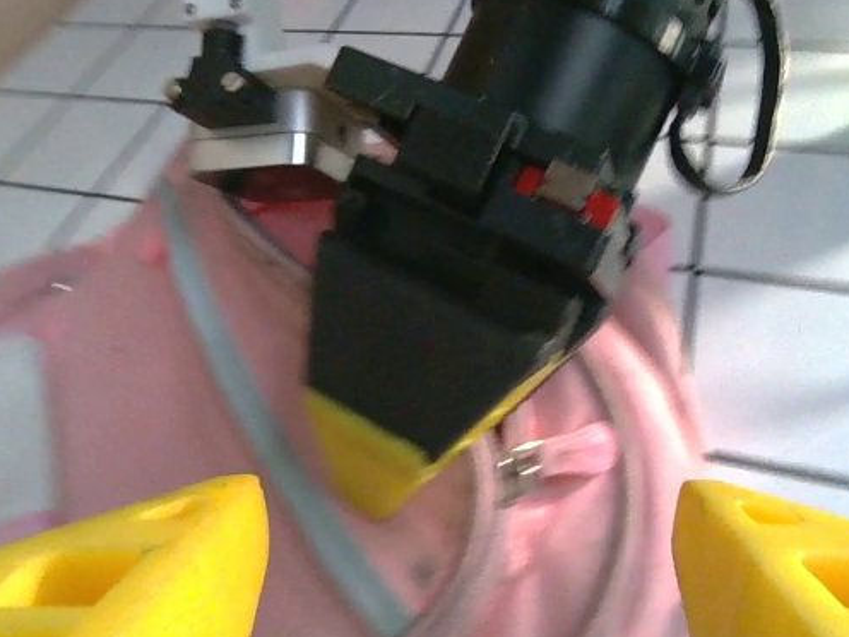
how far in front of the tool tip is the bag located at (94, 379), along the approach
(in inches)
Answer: 5.7
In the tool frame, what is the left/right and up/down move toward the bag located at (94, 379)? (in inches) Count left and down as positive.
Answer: (5.7, 3.3)
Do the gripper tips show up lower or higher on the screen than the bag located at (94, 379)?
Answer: lower
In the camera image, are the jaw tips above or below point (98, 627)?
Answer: above
